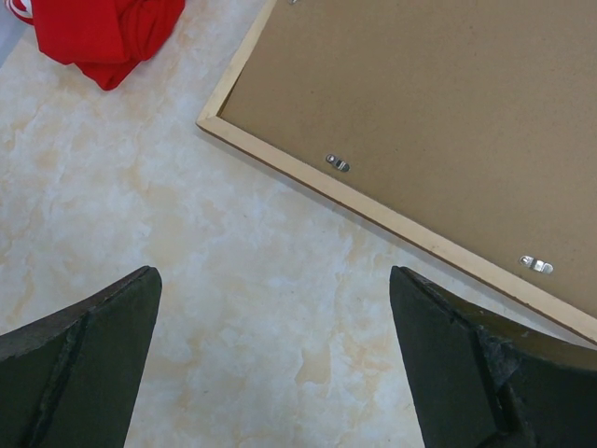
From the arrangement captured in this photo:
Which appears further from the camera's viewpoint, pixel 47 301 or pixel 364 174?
pixel 47 301

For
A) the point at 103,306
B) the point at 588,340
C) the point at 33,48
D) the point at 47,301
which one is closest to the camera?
the point at 103,306

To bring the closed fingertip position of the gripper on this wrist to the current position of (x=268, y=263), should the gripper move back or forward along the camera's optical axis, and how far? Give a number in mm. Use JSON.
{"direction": "forward", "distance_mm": 210}

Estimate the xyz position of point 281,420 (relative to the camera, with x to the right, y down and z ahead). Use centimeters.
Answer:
(-1.5, 16.8, 34.3)

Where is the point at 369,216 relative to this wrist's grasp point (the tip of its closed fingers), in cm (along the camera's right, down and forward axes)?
(7.0, -2.6, 20.1)

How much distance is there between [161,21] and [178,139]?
115mm

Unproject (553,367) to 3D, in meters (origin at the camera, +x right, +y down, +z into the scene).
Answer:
(0.040, 0.022, 0.065)

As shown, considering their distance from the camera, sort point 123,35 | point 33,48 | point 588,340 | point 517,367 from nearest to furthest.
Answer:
1. point 517,367
2. point 588,340
3. point 123,35
4. point 33,48

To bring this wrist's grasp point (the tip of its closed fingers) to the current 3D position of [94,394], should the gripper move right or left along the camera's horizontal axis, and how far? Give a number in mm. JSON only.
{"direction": "left", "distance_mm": 39}

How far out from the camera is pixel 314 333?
0.35 meters

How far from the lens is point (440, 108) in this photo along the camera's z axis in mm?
354

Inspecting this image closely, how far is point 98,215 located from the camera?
38.8 cm

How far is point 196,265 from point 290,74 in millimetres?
198

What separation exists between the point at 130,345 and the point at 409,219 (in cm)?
27.3

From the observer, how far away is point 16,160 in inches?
16.06

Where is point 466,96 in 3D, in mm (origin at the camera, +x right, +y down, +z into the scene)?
(143, -109, 352)

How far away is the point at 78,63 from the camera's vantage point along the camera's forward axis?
15.01 inches

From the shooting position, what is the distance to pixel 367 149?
358 millimetres

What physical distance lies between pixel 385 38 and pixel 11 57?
401 millimetres

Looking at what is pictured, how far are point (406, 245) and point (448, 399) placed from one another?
25.1 cm

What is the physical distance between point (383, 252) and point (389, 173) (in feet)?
0.23

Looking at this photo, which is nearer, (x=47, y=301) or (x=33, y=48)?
(x=47, y=301)

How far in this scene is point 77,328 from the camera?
86 mm

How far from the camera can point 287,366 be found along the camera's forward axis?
0.35m

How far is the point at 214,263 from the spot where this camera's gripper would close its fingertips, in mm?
228

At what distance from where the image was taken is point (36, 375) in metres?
0.07

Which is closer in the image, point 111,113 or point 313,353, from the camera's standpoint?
point 313,353
